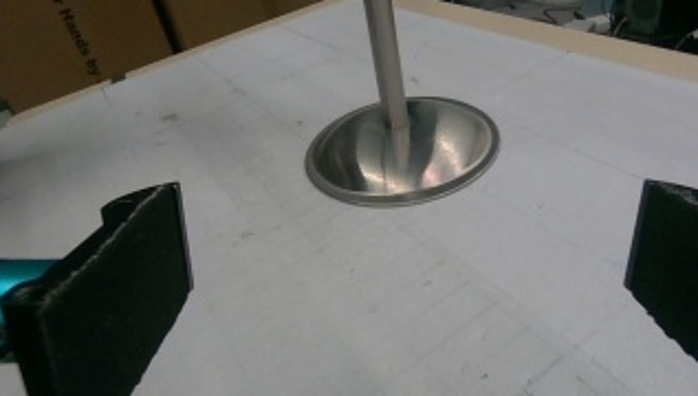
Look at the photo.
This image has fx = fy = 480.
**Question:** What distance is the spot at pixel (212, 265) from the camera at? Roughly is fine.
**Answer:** 302 mm

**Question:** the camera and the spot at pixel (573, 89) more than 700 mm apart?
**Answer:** nope

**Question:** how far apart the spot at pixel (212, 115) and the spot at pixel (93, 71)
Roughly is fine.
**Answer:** 1549 mm

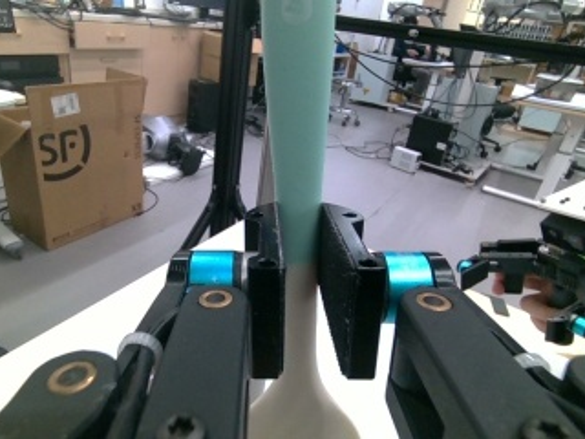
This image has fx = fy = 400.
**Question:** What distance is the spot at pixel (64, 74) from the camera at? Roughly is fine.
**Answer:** 2367 mm

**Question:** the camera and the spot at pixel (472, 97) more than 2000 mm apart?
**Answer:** yep

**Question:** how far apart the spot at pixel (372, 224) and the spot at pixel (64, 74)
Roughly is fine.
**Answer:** 2093 mm

